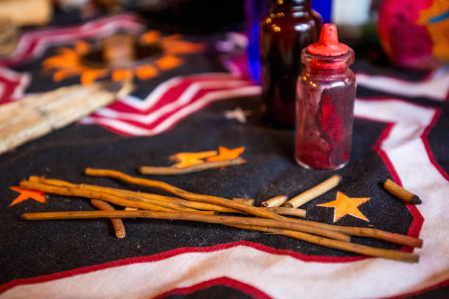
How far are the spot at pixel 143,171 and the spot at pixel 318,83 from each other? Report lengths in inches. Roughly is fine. Around 4 in, point to point.
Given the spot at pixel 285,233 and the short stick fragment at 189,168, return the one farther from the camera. I think the short stick fragment at 189,168.
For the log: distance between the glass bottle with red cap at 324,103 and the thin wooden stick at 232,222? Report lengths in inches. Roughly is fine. 3 in or so.
